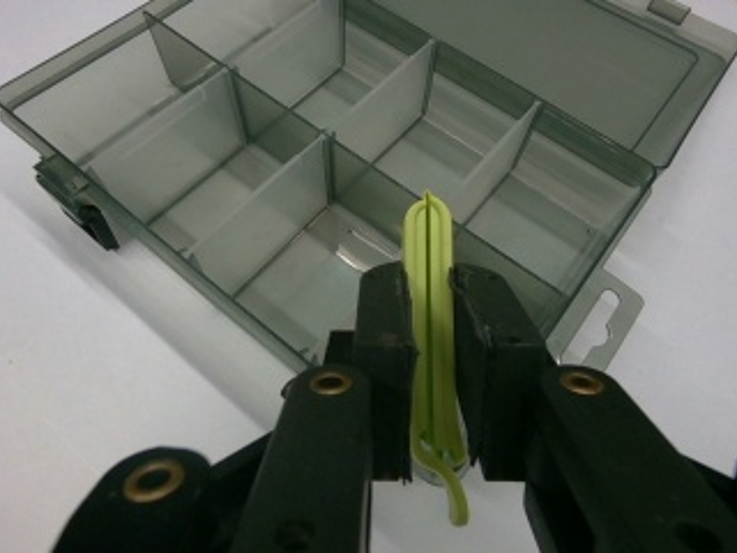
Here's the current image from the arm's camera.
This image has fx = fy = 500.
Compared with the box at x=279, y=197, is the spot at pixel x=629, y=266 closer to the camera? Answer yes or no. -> No
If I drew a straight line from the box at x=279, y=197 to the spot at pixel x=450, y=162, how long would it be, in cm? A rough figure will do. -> 8 cm
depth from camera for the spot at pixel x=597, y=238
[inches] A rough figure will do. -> 8 in
